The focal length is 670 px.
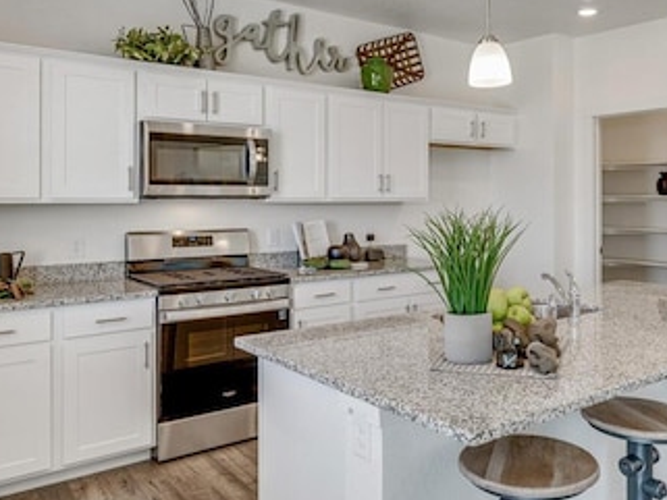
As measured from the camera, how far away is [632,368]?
1.77 metres

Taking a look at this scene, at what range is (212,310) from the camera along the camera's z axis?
3715 mm

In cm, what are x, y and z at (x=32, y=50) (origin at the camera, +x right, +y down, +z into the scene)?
(-144, -98, 343)

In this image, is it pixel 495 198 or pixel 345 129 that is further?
pixel 495 198

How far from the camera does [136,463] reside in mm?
3696

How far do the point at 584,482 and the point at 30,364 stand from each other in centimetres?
264

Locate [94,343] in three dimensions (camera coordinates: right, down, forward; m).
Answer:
(-1.14, 0.45, 3.47)

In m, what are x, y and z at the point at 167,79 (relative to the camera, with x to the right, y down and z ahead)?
(-0.90, -0.95, 3.81)

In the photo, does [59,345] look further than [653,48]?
No

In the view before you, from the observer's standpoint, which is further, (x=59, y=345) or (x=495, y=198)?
(x=495, y=198)

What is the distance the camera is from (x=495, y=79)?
234cm

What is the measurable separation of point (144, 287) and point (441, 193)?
2.63 metres

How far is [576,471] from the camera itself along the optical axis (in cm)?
160

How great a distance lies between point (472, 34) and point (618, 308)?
3071 millimetres

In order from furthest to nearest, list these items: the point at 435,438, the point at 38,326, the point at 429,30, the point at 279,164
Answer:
the point at 429,30 > the point at 279,164 > the point at 38,326 > the point at 435,438

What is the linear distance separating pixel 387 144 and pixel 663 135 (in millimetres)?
2889

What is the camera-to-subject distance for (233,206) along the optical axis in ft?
14.5

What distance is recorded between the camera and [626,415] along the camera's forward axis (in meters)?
1.96

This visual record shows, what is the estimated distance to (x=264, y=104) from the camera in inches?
162

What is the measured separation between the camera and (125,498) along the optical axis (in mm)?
3287

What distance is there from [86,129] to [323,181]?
143cm

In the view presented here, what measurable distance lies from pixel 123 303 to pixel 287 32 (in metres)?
2.13

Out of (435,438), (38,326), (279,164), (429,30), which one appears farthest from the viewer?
(429,30)
